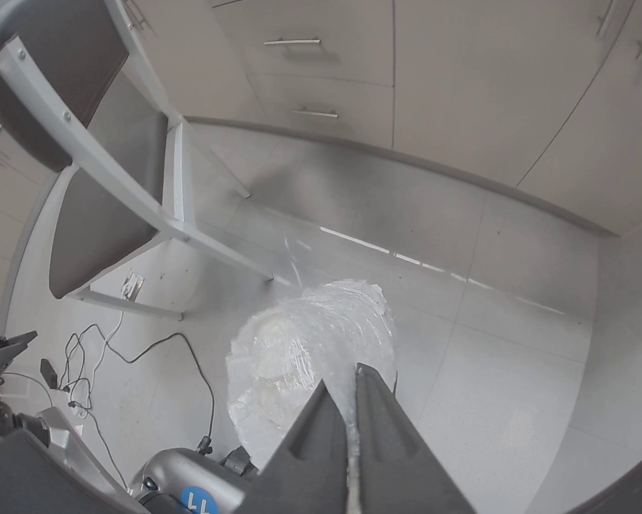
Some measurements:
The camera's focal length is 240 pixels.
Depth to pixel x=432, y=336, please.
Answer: Looks like 591 mm.
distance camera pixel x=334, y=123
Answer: Estimated at 660 mm.
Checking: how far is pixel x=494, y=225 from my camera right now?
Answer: I'd say 626 mm.
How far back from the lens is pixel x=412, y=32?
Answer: Around 311 mm.
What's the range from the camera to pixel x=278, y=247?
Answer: Looks like 773 mm.
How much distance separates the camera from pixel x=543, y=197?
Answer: Approximately 494 mm.
